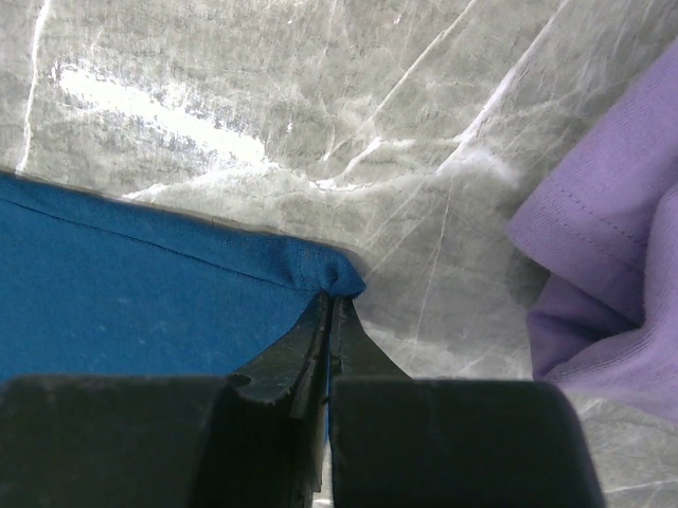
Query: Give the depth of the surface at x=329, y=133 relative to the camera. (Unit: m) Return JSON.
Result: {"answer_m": 0.122}
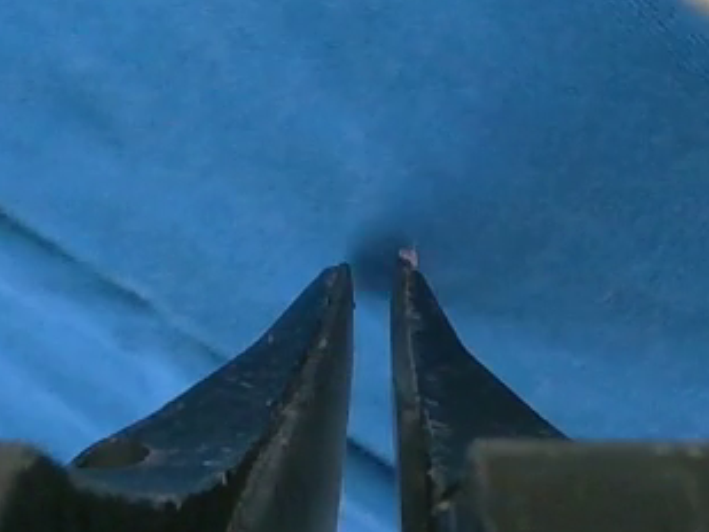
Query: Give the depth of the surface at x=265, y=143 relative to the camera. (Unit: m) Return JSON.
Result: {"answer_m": 0.142}
